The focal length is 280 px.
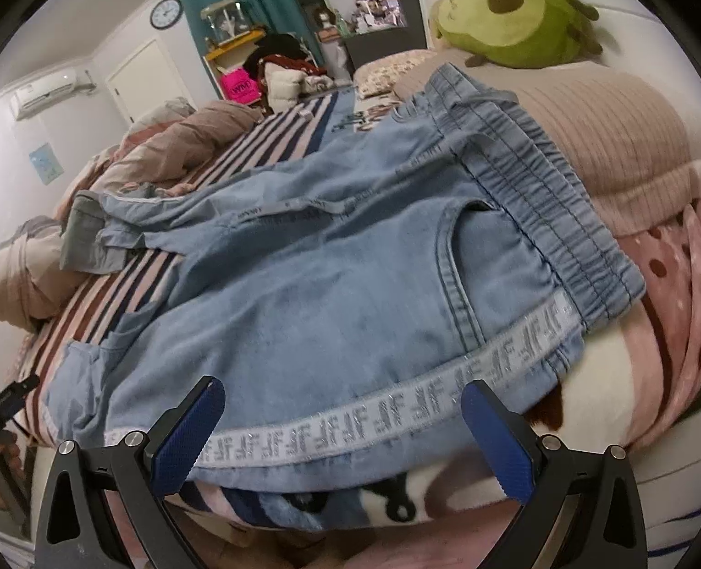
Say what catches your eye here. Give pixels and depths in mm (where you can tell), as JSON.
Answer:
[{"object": "green avocado plush", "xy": [509, 24]}, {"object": "elastic waistband", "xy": [544, 189], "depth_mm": 137}]

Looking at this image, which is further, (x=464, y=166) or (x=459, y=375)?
(x=464, y=166)

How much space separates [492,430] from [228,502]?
175 millimetres

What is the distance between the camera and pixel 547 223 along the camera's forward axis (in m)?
0.132

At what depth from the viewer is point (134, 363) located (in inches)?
7.69

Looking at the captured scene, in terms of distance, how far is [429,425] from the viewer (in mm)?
113

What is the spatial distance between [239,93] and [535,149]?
2.955 m

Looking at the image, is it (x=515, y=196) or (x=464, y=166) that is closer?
(x=515, y=196)

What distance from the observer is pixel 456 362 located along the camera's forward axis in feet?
0.381

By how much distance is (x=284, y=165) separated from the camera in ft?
1.336

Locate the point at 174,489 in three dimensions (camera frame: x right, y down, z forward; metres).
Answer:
(-0.053, 0.061, 0.055)

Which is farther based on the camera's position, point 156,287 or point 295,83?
point 295,83

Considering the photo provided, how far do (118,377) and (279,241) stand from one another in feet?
0.687

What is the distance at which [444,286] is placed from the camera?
0.439 ft

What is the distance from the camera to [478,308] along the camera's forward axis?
0.127 metres

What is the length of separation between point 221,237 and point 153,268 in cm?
21.7

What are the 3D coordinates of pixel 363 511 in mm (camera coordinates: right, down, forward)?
(8, 121, 115)

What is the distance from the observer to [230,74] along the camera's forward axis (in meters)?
1.996
